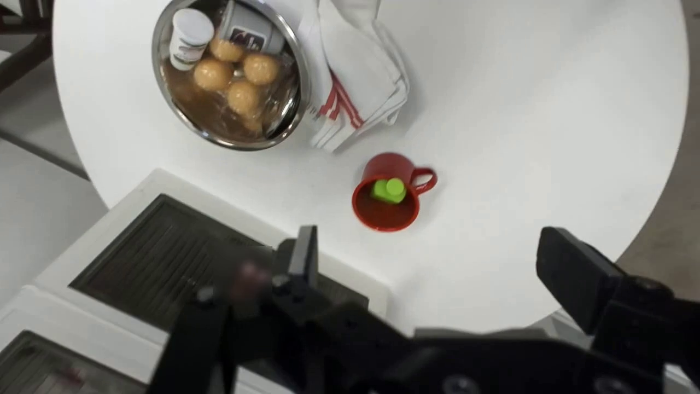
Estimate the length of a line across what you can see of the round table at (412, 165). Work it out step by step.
True span ≈ 91.4 cm
Endpoints: (85, 165), (672, 165)
Apparent span = 672 - 85 = 587 px
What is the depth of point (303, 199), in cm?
67.7
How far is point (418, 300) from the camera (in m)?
0.77
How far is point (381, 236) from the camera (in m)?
0.69
